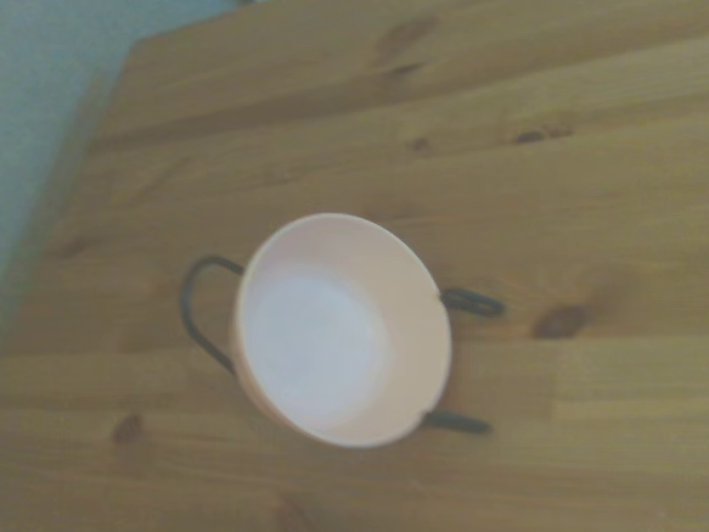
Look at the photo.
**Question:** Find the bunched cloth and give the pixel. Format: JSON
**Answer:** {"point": null}

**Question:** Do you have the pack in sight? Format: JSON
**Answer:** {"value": false}

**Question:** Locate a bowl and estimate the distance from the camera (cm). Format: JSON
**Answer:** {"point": [337, 331], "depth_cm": 42}

